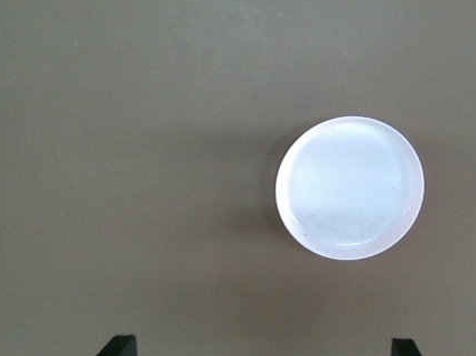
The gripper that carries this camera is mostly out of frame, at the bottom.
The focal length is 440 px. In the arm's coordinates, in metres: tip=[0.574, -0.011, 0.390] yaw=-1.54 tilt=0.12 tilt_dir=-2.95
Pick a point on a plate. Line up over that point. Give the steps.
Plate: at (350, 180)
Where the gripper would land: (278, 169)
Offset right in the picture ≈ 0.090 m
Offset up in the picture ≈ -0.019 m
Picture right, in the arm's axes = (cos(yaw), sin(yaw)) = (cos(-1.54), sin(-1.54)) = (0.031, -1.000)
Picture up, in the arm's axes = (-sin(yaw), cos(yaw)) = (1.000, 0.031)
Move = offset right * picture right + offset up * picture up = 0.090 * (0.031, -1.000) + (-0.019) * (1.000, 0.031) = (-0.016, -0.091) m
New position = tip + move = (0.574, -0.011) + (-0.016, -0.091) = (0.558, -0.102) m
Length of the move = sqrt((-0.016)^2 + (-0.091)^2) = 0.092 m
Lined up before moving (within 0.02 m)? 0.092 >= 0.02, so no
